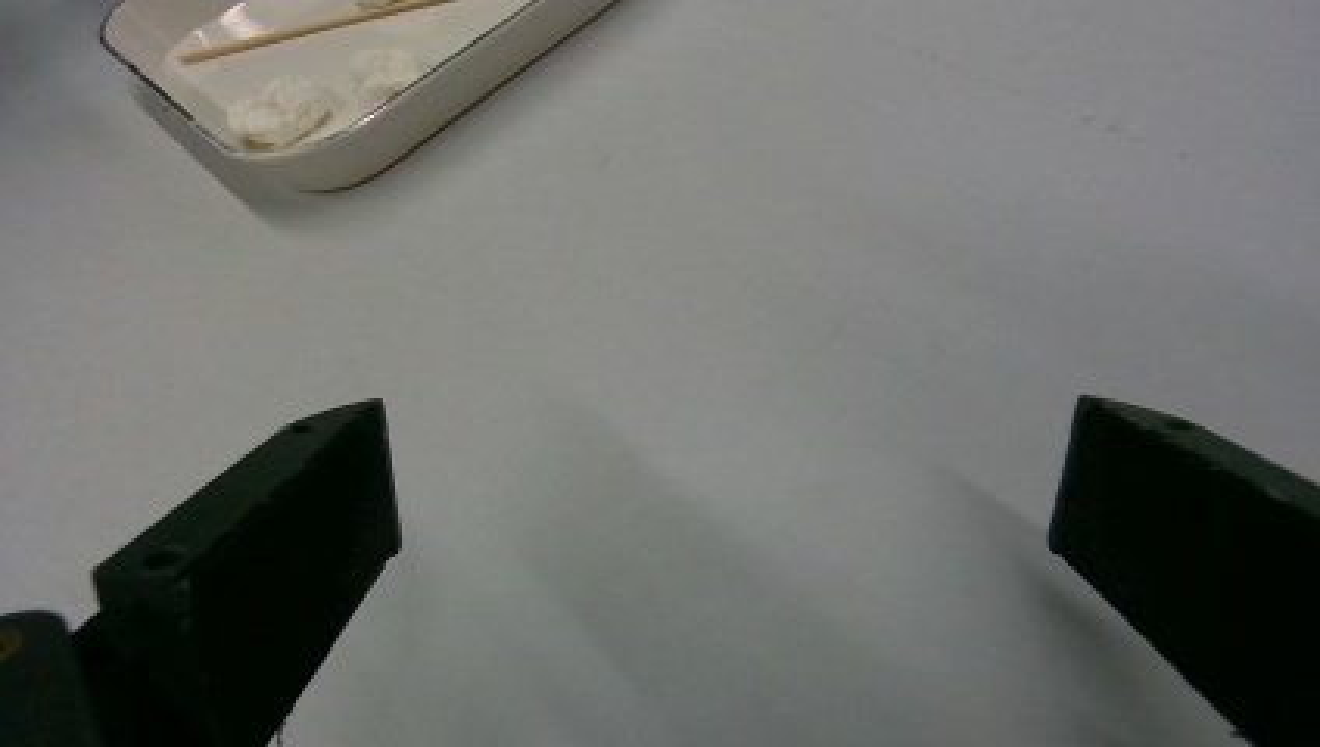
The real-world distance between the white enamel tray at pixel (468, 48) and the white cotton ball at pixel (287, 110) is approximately 6 centimetres.
